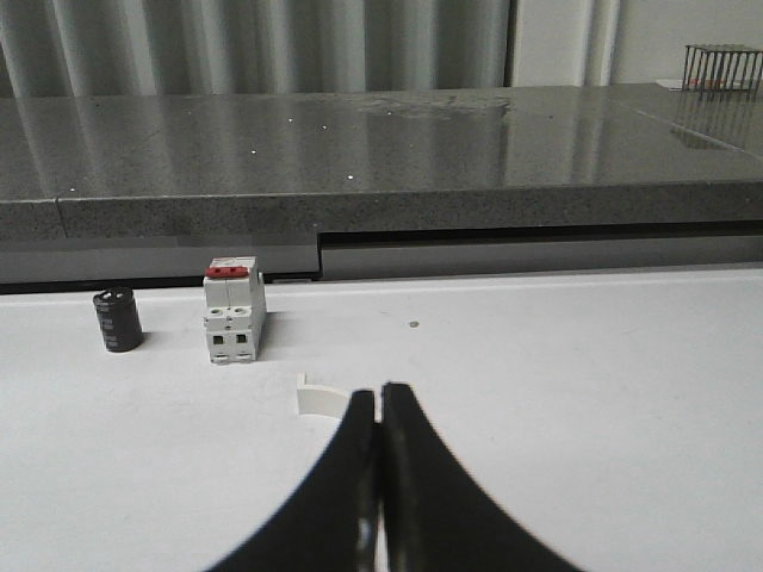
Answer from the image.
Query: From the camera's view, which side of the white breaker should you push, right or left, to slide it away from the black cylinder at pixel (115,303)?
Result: left
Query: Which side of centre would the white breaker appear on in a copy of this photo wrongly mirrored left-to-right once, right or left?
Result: right
